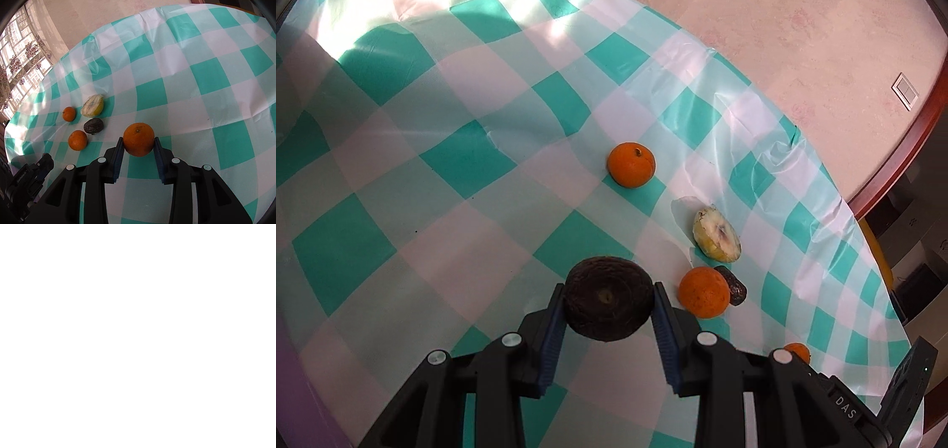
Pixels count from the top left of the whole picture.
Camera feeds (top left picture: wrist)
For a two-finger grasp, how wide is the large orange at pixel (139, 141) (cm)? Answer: 3.3
